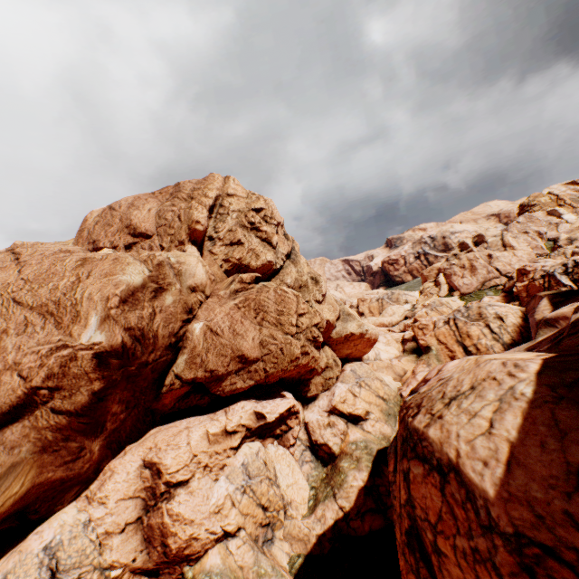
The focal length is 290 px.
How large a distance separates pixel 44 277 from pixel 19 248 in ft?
14.7

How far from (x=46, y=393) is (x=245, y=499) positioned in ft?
47.9

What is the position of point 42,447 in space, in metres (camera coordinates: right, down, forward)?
(-12.72, 8.15, 14.94)

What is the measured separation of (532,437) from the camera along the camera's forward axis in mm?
7074

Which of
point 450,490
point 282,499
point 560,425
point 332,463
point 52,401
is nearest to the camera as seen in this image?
point 560,425

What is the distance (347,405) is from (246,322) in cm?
1334

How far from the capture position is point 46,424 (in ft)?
48.6

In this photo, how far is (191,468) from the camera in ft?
65.2

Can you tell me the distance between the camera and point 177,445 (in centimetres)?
2005

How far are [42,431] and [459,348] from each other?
3735 centimetres

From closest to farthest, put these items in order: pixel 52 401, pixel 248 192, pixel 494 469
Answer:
pixel 494 469 < pixel 52 401 < pixel 248 192

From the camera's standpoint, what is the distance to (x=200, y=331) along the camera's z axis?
22812 mm

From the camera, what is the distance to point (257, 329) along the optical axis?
2442cm

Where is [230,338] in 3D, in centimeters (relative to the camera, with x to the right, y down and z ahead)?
(-476, 396, 2323)

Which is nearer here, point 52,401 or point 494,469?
point 494,469

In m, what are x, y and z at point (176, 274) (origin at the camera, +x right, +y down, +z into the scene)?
(-8.94, -1.19, 22.98)

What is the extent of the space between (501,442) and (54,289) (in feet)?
67.3

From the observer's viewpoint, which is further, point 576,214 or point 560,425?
point 576,214

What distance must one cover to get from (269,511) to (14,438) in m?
16.9

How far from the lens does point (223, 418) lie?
2277 cm

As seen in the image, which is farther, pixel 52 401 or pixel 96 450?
pixel 96 450

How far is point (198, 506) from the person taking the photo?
18.8m

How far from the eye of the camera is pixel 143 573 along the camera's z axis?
17844 millimetres
